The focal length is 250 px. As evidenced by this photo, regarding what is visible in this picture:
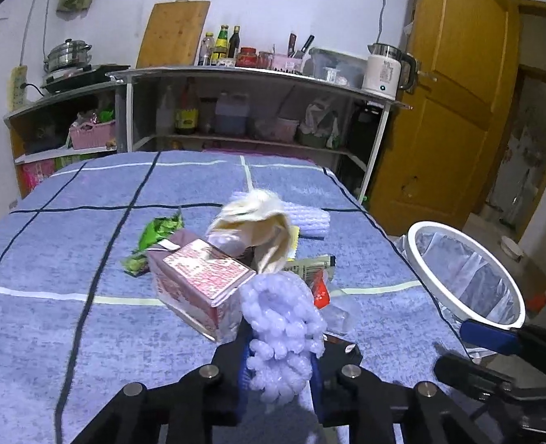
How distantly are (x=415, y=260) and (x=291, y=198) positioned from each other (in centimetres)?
19.0

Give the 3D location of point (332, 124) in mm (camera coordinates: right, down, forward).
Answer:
(291, -495, 1181)

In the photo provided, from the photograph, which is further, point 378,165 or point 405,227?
point 405,227

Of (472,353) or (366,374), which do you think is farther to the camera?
(472,353)

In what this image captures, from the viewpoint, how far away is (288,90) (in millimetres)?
1224

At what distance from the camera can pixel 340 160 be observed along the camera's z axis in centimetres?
136.2

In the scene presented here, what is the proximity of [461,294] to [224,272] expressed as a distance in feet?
1.539

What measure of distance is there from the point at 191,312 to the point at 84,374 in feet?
0.302

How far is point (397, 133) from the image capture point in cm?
105.3

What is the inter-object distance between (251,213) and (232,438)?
0.417 feet

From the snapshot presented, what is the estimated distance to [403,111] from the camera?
0.995 metres

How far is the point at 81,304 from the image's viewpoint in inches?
6.10

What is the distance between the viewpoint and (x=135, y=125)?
892 mm

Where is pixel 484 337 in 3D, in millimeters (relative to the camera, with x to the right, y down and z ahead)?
(158, 79, 124)

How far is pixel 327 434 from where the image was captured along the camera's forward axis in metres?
0.107

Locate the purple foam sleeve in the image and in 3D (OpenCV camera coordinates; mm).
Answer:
(282,322), at (4, 40, 95)

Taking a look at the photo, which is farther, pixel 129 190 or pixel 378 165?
pixel 378 165

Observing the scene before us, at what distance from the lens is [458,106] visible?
0.955 m
